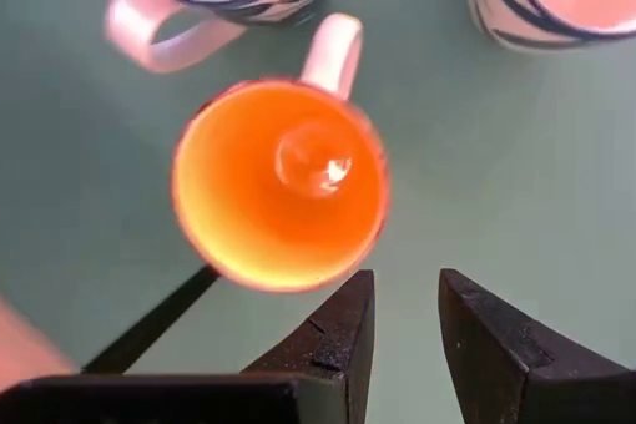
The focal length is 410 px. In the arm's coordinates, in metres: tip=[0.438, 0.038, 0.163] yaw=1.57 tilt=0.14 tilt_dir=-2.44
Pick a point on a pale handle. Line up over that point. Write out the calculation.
Pale handle: pixel (183, 49)
Spot straight below the gripper: (416, 192)
Gap right in the picture ≈ -0.099 m
Gap up in the picture ≈ 0.075 m
Picture right, in the arm's axes = (cos(yaw), sin(yaw)) = (cos(1.57), sin(1.57)) = (0.001, 1.000)
Picture up, in the arm's axes = (-sin(yaw), cos(yaw)) = (-1.000, 0.001)
Move = gap right × picture right + gap up × picture up = -0.099 × (0.001, 1.000) + 0.075 × (-1.000, 0.001) = (-0.075, -0.099) m
New position = tip + move = (0.438, 0.038) + (-0.075, -0.099) = (0.363, -0.061) m
Distance to move = √((-0.075)² + (-0.099)²) = 0.124 m
Lined up to begin with (within 0.02 m)? 0.124 ≥ 0.02, so no
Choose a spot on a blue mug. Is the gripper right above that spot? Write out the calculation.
Blue mug: pixel (136, 19)
Spot straight below the gripper: (416, 192)
Gap right in the picture ≈ -0.103 m
Gap up in the picture ≈ 0.082 m
Picture right, in the arm's axes = (cos(yaw), sin(yaw)) = (cos(1.57), sin(1.57)) = (0.001, 1.000)
Picture up, in the arm's axes = (-sin(yaw), cos(yaw)) = (-1.000, 0.001)
Move = gap right × picture right + gap up × picture up = -0.103 × (0.001, 1.000) + 0.082 × (-1.000, 0.001) = (-0.082, -0.103) m
New position = tip + move = (0.438, 0.038) + (-0.082, -0.103) = (0.356, -0.065) m
Distance to move = √((-0.082)² + (-0.103)²) = 0.132 m
Lined up (within 0.02 m)? 0.132 ≥ 0.02, so no
